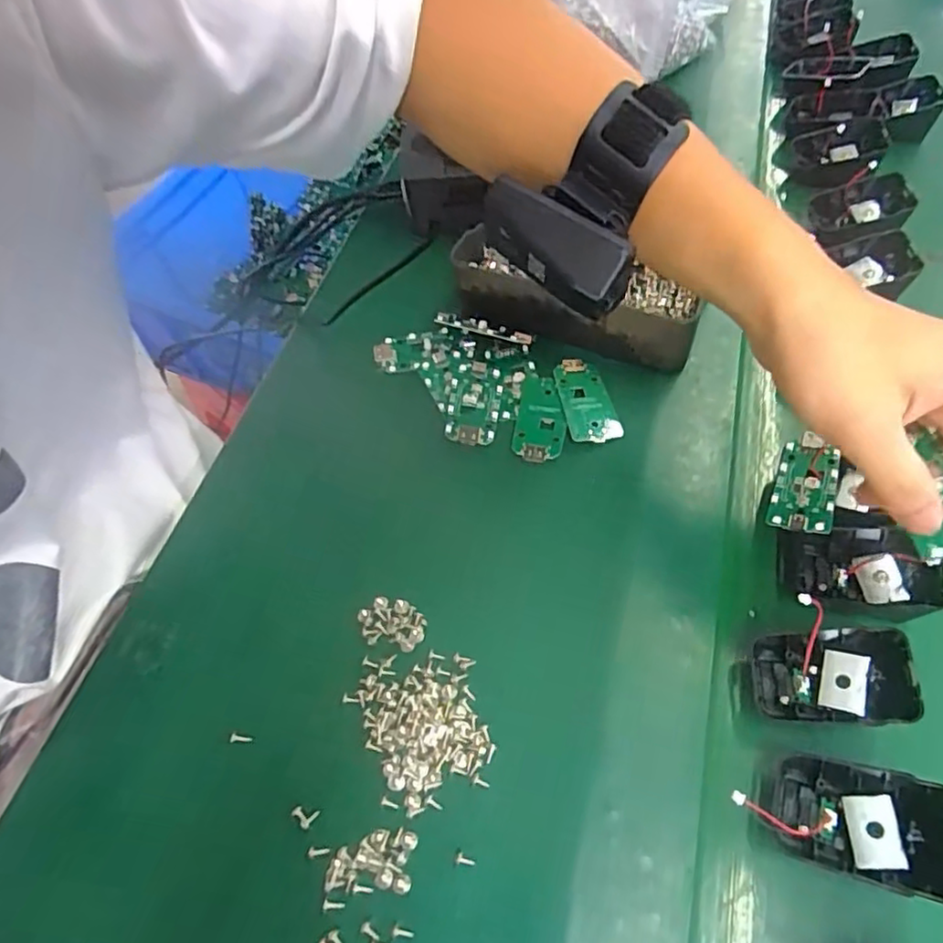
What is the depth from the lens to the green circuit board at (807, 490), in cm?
34.9
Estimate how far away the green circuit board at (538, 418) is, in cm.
38.8
